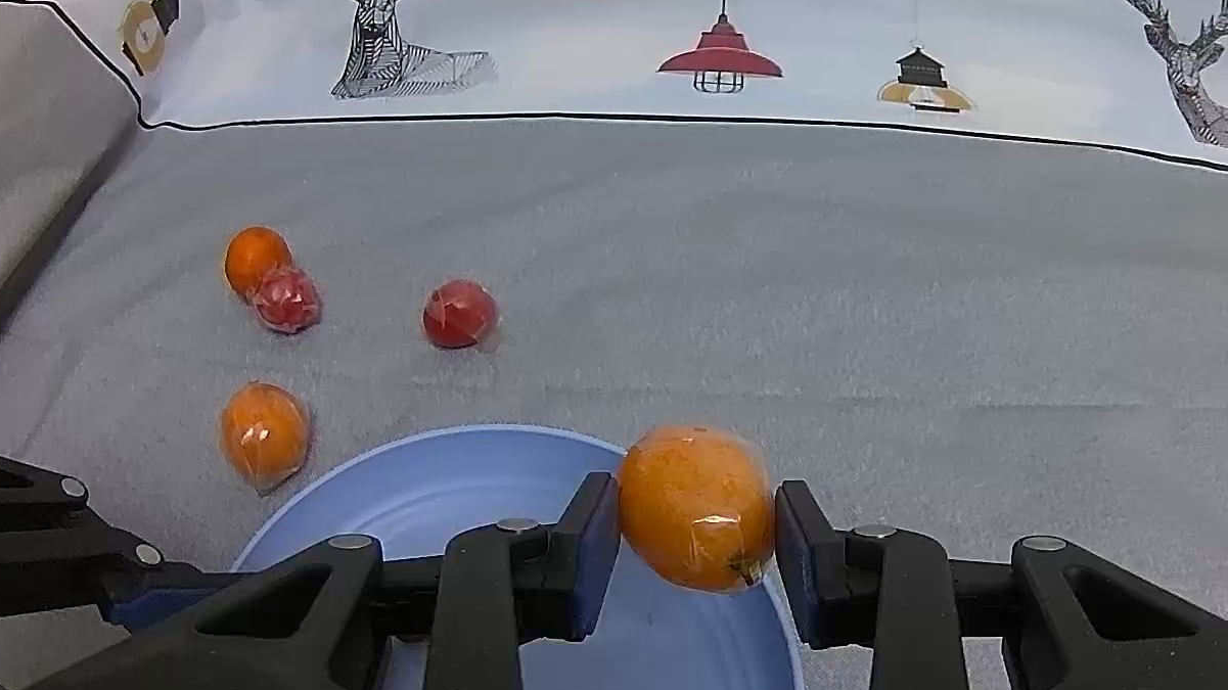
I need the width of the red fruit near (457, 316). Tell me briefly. Roughly 3 centimeters.
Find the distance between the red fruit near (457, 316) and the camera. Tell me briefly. About 33 centimeters.
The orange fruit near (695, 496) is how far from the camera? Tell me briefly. Around 14 centimeters.
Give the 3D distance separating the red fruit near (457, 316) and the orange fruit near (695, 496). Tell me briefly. About 21 centimeters.
